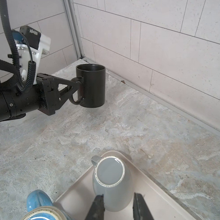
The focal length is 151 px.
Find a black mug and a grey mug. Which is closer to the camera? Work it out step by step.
Black mug: at (93, 86), depth ≈ 39.6 cm
Grey mug: at (111, 181), depth ≈ 24.9 cm
Depths: 24.9 < 39.6
Answer: grey mug
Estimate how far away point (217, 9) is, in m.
0.30
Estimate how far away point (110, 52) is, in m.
0.60
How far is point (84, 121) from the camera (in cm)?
46.8
